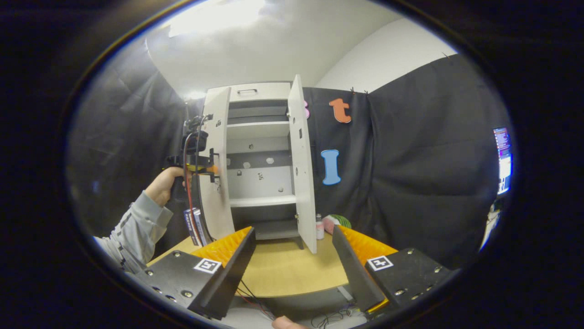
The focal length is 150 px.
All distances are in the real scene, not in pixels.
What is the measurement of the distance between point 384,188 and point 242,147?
1177mm

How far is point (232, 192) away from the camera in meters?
0.94

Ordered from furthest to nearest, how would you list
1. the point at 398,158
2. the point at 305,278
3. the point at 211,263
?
1. the point at 398,158
2. the point at 305,278
3. the point at 211,263

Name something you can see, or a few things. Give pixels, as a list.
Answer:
- grey sleeve (132, 226)

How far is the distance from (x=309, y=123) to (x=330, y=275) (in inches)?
44.93

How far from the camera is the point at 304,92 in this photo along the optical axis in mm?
1126

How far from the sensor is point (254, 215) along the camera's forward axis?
101.0cm

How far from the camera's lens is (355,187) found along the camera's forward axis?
1.17 meters

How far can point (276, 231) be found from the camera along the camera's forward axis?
788 mm

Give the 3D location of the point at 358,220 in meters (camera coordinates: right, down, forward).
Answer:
(0.616, 0.558, 1.197)

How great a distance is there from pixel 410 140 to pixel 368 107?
0.57m

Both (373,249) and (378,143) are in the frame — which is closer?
(373,249)

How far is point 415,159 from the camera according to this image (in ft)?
2.46

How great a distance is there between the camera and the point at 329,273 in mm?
462

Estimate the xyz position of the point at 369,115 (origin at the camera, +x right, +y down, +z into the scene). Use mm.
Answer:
(702, -548, 1131)

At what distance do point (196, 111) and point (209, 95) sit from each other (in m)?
0.60

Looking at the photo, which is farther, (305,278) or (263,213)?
(263,213)

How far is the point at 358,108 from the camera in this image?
112.4 cm
